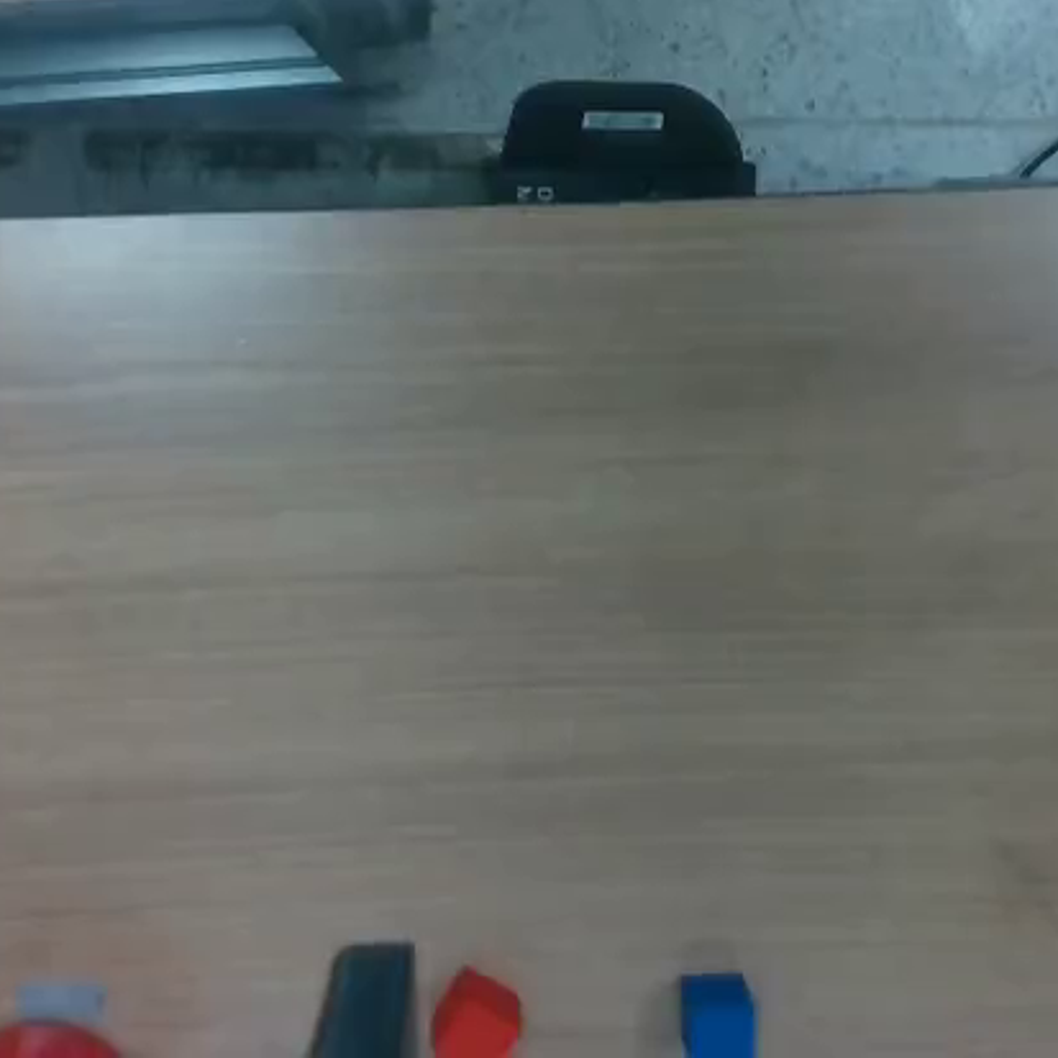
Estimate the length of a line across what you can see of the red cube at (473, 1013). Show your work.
Physical size: about 3.4 cm
Edges: (434, 1013), (521, 1013)
Apparent size = 521 - 434 = 87 px
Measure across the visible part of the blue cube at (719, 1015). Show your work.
Physical size: about 2.7 cm
Edges: (682, 1015), (754, 1015)
Apparent size = 754 - 682 = 72 px
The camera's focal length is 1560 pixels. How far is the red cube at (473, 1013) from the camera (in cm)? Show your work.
Distance = focal length * physical size / apparent size = 1560 * 3.4 / 87 = 61.0 cm
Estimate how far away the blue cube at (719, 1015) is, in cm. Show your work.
Distance = focal length * physical size / apparent size = 1560 * 2.7 / 72 = 58.5 cm
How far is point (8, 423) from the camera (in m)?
0.568
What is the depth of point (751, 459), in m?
0.590
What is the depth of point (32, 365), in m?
0.565
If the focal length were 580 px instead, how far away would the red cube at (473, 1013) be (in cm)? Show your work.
Distance = focal length * physical size / apparent size = 580 * 3.4 / 87 = 22.7 cm
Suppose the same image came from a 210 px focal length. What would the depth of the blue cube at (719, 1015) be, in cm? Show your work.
Distance = focal length * physical size / apparent size = 210 * 2.7 / 72 = 7.9 cm
